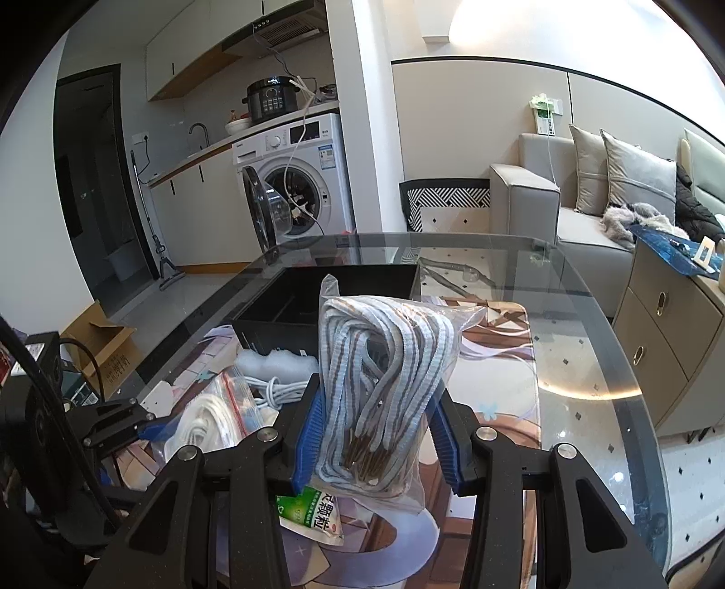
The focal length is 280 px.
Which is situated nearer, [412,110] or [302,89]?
[302,89]

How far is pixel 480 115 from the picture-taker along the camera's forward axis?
118.2cm

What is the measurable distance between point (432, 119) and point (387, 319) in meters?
1.66

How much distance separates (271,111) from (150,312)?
60.58 inches

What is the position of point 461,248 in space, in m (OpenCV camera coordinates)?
(0.181, -0.139, 0.557)

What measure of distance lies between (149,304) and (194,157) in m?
1.14

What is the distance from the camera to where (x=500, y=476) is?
57 mm

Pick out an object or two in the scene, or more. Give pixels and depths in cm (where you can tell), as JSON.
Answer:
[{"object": "green sachet", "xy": [312, 511], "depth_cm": 15.1}, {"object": "open black box", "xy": [302, 296], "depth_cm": 36.5}, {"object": "glass table", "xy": [588, 376]}]

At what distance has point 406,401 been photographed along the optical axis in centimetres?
9.9

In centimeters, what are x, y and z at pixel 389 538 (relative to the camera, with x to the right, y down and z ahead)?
(0.9, 15.2, 14.3)

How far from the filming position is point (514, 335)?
0.29 m

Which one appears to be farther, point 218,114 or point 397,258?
point 218,114

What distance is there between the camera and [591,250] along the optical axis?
738 mm

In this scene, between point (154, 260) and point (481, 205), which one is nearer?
point (481, 205)

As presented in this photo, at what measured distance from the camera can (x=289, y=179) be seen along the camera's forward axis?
1166 mm

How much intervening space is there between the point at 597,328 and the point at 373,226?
3.587 feet

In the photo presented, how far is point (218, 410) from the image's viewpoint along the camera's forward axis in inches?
6.26

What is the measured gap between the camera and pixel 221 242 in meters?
1.66
